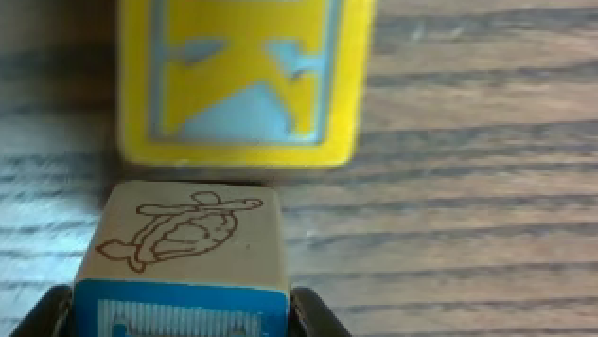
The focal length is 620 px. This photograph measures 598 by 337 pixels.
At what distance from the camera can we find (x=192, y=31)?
0.232ft

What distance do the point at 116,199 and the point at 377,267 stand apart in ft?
0.182

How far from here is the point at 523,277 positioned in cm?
13.8

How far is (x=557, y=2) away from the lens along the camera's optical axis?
0.113 meters

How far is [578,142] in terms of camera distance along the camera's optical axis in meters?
0.127

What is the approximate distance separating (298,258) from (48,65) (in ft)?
0.199

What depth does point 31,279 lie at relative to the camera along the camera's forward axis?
0.114 metres

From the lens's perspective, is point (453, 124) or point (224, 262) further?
point (453, 124)

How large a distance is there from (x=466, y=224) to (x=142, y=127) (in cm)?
7.7

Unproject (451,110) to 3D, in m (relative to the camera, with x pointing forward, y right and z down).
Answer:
(0.118, 0.027, -0.011)

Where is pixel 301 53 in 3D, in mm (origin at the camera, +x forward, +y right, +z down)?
(75, 0, -14)

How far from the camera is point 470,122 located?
0.120 meters

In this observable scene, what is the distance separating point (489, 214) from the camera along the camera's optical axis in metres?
0.130

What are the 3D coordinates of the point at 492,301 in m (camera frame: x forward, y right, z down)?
(0.140, 0.039, 0.027)

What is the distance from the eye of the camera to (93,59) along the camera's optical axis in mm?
99

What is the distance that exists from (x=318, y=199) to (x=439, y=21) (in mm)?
39

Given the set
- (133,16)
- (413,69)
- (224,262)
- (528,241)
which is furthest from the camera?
(528,241)

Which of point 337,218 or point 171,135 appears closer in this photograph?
point 171,135

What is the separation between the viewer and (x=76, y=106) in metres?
0.102

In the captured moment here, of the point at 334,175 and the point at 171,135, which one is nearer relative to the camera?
the point at 171,135

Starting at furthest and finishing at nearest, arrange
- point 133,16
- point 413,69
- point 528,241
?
point 528,241 > point 413,69 > point 133,16

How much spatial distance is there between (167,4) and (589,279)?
0.365ft

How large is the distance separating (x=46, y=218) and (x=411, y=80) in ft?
0.233
